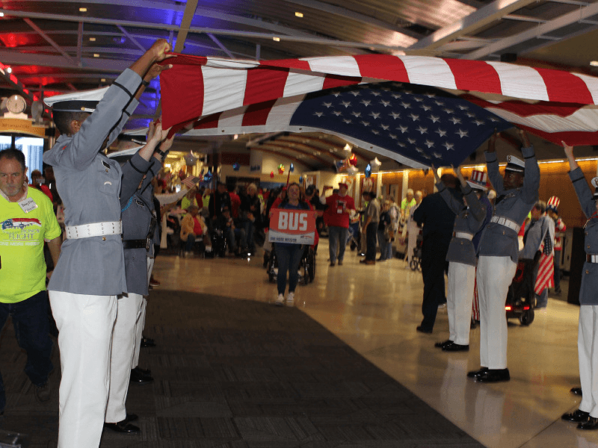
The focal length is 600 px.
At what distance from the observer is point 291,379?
462 cm

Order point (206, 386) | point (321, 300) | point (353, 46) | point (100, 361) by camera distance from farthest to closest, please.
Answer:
point (353, 46), point (321, 300), point (206, 386), point (100, 361)

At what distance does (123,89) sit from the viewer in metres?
2.42

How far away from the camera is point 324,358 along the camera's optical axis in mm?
5294

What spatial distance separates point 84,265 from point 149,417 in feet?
4.95

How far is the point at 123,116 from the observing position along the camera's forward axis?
8.44ft

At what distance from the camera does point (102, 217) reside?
259 cm

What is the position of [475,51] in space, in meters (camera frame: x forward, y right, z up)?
(9.33, 2.71, 2.66)

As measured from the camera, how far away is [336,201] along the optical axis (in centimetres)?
1301

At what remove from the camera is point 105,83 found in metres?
19.3

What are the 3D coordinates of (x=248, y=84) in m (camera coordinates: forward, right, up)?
(3.62, -0.30, 0.84)

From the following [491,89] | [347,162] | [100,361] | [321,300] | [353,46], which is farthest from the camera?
[347,162]

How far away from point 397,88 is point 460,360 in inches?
103

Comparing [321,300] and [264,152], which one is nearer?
[321,300]

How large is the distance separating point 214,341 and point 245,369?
985 mm

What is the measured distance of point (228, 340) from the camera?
228 inches

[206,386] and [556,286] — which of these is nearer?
[206,386]

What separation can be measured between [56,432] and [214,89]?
2.13 m

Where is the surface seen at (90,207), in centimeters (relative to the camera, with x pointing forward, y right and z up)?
(256, -89, 7)

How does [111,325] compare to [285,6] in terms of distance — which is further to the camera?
[285,6]

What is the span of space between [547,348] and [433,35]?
4954mm

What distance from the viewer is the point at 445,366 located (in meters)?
5.24

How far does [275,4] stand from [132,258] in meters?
7.51
